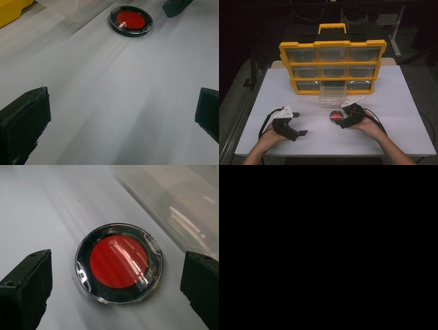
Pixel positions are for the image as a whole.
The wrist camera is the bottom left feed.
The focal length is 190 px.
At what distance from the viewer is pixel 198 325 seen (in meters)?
0.120

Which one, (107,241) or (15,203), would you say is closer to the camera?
(107,241)

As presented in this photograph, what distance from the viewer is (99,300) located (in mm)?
121

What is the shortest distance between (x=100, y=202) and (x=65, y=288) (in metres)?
0.082

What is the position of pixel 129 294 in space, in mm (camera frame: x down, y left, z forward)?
(31, -13, 122)

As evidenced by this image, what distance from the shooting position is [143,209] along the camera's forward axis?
16.2cm

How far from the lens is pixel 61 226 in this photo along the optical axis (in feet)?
0.513

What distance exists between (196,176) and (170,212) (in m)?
0.050

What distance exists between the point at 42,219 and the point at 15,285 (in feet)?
0.367

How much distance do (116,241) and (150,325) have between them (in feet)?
0.202

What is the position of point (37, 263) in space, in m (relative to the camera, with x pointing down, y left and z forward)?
(0.007, 0.029, 0.074)

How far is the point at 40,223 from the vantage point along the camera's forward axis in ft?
0.520

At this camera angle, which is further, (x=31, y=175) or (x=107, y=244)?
(x=31, y=175)

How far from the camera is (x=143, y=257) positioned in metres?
0.133

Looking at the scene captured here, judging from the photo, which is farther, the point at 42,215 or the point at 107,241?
the point at 42,215

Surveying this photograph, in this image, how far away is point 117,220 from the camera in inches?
6.22

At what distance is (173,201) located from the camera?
0.541ft

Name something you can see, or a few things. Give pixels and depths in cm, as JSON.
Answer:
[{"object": "red disc", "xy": [119, 262], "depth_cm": 13.2}]
